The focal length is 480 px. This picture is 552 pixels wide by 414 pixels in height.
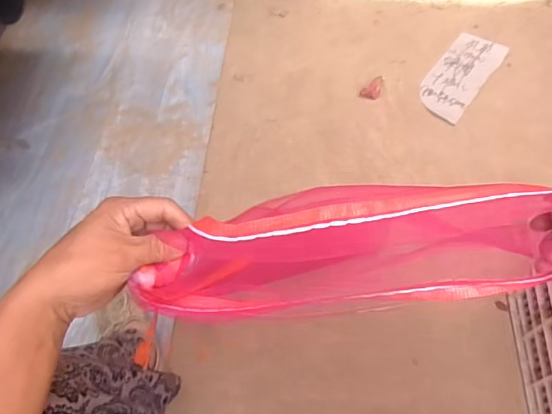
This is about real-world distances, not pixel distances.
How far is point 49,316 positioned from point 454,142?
100.2 cm

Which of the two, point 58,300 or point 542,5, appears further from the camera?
point 542,5

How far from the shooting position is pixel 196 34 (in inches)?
50.95

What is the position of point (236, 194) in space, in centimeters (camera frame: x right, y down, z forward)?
(-8.9, -2.8, 105.0)

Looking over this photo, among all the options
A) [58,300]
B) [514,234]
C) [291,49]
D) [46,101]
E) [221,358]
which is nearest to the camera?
[58,300]

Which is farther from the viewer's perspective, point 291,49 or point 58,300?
point 291,49

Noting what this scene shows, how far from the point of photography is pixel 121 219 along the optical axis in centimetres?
35.2

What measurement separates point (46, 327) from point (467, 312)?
791mm

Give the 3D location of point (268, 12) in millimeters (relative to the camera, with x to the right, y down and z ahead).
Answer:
(-22, -551, 1348)

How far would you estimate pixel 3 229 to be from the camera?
992mm

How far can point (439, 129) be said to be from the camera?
1.14m

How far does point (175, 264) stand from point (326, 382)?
562mm

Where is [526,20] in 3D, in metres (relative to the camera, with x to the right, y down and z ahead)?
(0.679, -0.505, 1.331)

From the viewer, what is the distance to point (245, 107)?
1171mm

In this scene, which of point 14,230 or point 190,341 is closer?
point 190,341

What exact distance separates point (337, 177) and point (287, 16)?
561 millimetres

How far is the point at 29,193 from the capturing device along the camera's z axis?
1.04 m

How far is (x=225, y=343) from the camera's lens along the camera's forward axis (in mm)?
859

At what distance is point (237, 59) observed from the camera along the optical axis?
125.5cm

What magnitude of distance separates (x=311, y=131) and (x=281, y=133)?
0.235 ft

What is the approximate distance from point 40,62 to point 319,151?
77.8 cm

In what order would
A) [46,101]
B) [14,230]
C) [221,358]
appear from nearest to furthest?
[221,358] → [14,230] → [46,101]

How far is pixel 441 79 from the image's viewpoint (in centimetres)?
122.8
